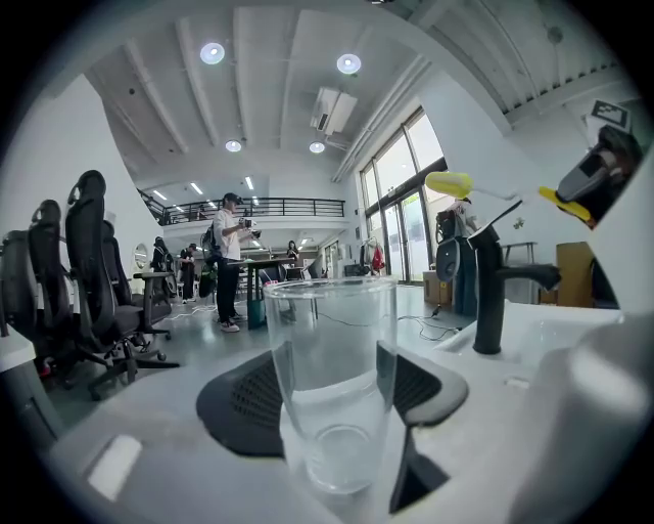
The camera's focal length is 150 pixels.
Operator: How far back from the lens is the surface at x=432, y=164?
(1) 1.3 metres (2) 2.5 metres (3) 9.8 metres (4) 5.0 metres
Robot: 2
Operator: Is the surface at x=424, y=278 nearer the camera than the surface at x=199, y=220 is?
(1) No (2) Yes
Robot: 2
Operator: what is distance of the surface at x=406, y=180 to the camera
(1) 2.1 metres (2) 3.4 metres (3) 5.4 metres (4) 8.5 metres
Robot: 2
Operator: Tell me the distance between the camera and the surface at x=446, y=245.
(1) 1.4 metres (2) 2.9 metres
Robot: 1
